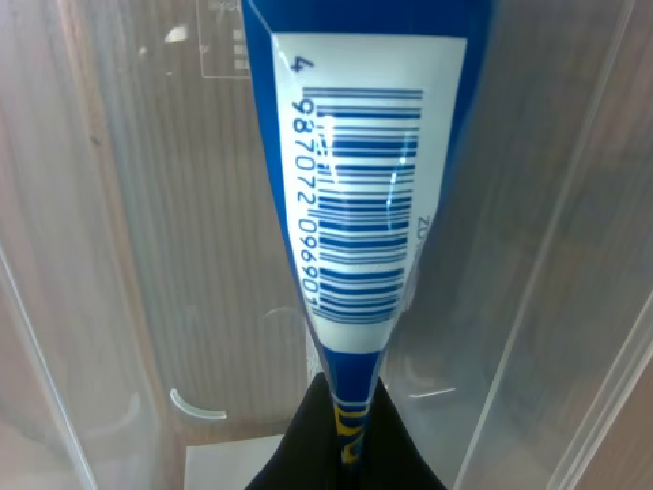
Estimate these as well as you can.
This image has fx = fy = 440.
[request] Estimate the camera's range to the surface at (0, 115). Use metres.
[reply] Estimated at 0.132 metres.
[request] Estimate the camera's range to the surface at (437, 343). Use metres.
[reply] Estimated at 0.226 metres.
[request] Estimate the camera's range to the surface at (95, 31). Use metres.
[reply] Estimated at 0.126 metres.
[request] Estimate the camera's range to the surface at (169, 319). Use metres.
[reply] Estimated at 0.184 metres.
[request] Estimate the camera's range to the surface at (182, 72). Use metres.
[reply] Estimated at 0.136 metres.
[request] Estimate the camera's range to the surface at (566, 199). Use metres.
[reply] Estimated at 0.194 metres.
